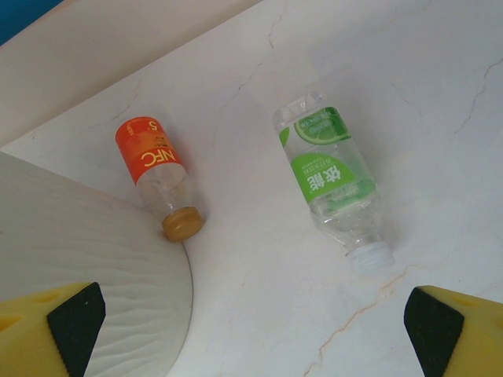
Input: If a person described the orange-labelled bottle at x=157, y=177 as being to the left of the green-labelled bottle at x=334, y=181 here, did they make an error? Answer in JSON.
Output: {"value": "no"}
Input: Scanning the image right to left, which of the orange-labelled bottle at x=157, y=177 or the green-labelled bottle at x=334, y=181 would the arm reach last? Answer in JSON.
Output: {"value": "the orange-labelled bottle"}
